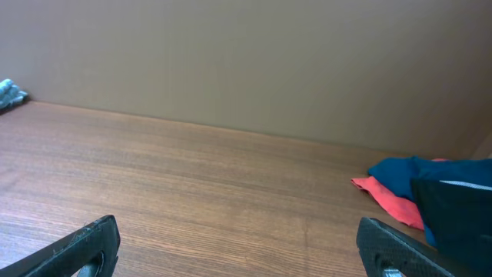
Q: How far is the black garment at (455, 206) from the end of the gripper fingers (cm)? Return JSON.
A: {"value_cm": 40.2}
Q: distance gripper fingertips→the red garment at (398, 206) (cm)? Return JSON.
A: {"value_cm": 41.0}
